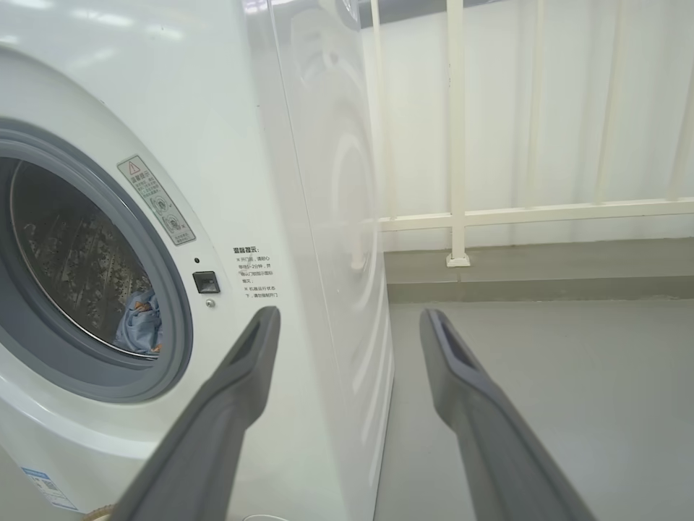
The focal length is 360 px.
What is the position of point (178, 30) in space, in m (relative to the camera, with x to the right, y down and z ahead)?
(-0.109, -0.149, 0.220)

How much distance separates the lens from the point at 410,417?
0.706 metres

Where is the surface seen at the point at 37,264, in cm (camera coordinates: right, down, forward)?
(-45.1, 0.6, 48.9)

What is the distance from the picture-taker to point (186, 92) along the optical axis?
23.5 centimetres

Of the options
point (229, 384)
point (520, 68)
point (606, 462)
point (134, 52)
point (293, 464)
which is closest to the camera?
point (229, 384)

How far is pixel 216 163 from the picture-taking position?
9.92 inches

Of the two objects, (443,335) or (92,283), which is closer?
(443,335)

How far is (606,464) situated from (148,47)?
80.0 centimetres

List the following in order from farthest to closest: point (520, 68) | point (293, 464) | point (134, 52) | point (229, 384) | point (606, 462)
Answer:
point (520, 68) > point (606, 462) > point (293, 464) > point (134, 52) > point (229, 384)

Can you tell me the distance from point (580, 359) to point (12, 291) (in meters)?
1.032

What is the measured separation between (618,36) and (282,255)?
1028 millimetres

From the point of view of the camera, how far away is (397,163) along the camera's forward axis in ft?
3.366

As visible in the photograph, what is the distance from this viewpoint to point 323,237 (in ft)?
1.122

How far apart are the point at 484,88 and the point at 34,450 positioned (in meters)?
1.200

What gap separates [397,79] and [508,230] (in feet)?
1.850

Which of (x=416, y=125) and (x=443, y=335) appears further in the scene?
(x=416, y=125)

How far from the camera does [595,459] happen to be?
22.39 inches

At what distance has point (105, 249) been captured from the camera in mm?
656

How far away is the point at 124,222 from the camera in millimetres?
308

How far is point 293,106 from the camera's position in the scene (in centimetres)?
27.7

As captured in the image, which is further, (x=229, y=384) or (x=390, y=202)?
(x=390, y=202)

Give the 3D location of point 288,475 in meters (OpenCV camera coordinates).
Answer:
(-0.066, 0.239, 0.387)

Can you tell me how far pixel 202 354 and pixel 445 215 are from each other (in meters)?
0.814
